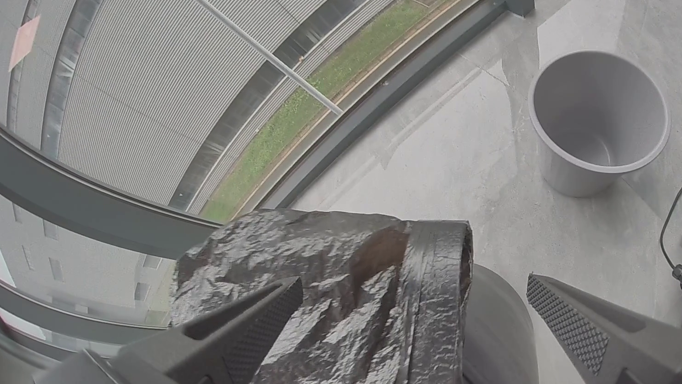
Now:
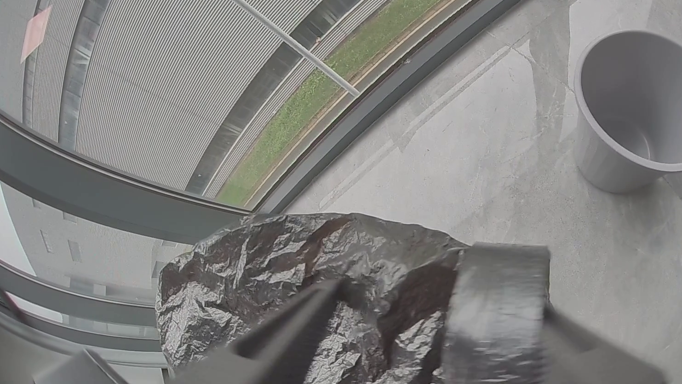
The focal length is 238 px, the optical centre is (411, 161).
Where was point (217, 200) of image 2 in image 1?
[201, 216]
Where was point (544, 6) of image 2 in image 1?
[512, 29]
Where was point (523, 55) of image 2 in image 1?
[492, 75]
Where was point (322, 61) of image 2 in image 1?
[304, 79]
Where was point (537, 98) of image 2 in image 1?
[504, 114]
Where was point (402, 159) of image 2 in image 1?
[381, 174]
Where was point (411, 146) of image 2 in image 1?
[390, 162]
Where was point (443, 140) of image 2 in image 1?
[419, 156]
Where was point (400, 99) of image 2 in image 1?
[379, 118]
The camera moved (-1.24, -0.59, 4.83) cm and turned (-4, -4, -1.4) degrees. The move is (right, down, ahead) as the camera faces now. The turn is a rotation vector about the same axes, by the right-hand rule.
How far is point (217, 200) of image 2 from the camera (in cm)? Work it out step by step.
Same point in image 1: (201, 216)
Lens distortion: too large to triangulate
Estimated depth ≈ 68.3 cm
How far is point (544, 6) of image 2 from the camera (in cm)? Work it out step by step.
Same point in image 1: (512, 29)
Lens distortion: too large to triangulate
Estimated depth ≈ 56.6 cm
